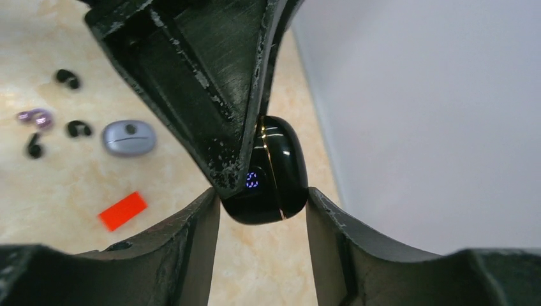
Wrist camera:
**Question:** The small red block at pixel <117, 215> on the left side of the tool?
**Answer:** Yep.

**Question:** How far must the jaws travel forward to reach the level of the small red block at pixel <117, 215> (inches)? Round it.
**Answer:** 3 in.

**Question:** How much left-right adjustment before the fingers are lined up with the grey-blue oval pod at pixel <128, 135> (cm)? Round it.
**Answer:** Left 17 cm.

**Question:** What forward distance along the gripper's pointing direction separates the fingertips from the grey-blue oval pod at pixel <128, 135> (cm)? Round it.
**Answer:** 16 cm.

